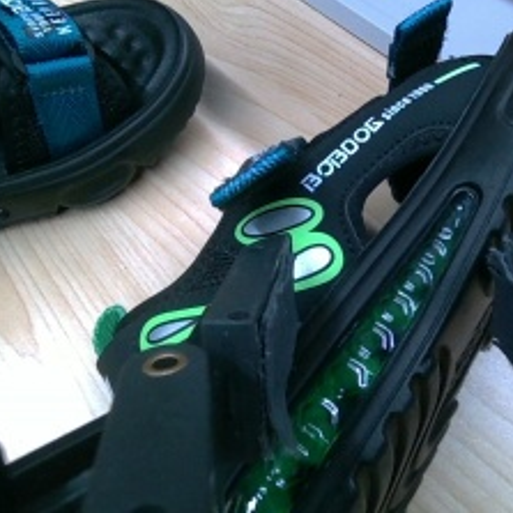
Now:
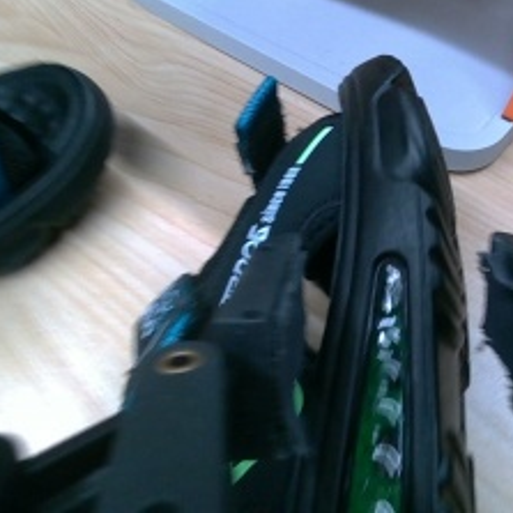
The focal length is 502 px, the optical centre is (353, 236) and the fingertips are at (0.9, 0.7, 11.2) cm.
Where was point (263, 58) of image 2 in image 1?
[347, 13]
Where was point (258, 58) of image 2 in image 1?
[341, 12]
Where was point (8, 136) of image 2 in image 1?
[109, 72]
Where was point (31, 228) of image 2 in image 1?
[119, 165]
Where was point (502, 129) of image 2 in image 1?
out of view
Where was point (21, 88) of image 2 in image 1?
[115, 21]
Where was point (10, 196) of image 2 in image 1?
[103, 132]
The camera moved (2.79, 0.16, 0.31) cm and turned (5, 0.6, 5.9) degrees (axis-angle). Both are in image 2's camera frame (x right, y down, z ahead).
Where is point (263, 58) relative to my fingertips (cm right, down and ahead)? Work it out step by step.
In image 1: (347, 13)
Lens distortion: small
Corrected for the turn = (347, 13) rotated by (-5, -0.6, -5.9) degrees = (322, 65)
Disparity in x = 322 − 263 = 59 px
Pixels from centre = 322 − 353 = -31 px
Depth = (focal length × move right − pixels from centre × move ahead) / disparity = (502 × 2.79 − (-31) × 0.31) / 59 = (1400.58 − (-9.61)) / 59 = 1410.19 / 59 = 23.9 cm
Right of the camera = (x − centre x) × depth / focal length = (263 − 353) × 23.9 / 502 = -4.3 cm
Down from the camera = (y − centre y) × depth / focal length = (58 − 236) × 23.9 / 502 = -8.5 cm
From the fingertips = (right, down, depth) − fingertips = (-4.3, -8.5, 23.9) − (0.9, 0.7, 11.2) = (-5.2, -9.2, 12.7) cm
Between the fingers? no
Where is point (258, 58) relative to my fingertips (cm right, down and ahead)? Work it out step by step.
In image 1: (341, 12)
Lens distortion: small
Corrected for the turn = (341, 12) rotated by (-5, -0.6, -5.9) degrees = (316, 65)
Disparity in x = 316 − 258 = 58 px
Pixels from centre = 316 − 353 = -37 px
Depth = (focal length × move right − pixels from centre × move ahead) / disparity = (502 × 2.79 − (-37) × 0.31) / 58 = (1400.58 − (-11.47)) / 58 = 1412.05 / 58 = 24.3 cm
Right of the camera = (x − centre x) × depth / focal length = (258 − 353) × 24.3 / 502 = -4.6 cm
Down from the camera = (y − centre y) × depth / focal length = (58 − 236) × 24.3 / 502 = -8.6 cm
From the fingertips = (right, down, depth) − fingertips = (-4.6, -8.6, 24.3) − (0.9, 0.7, 11.2) = (-5.5, -9.3, 13.1) cm
Between the fingers? no
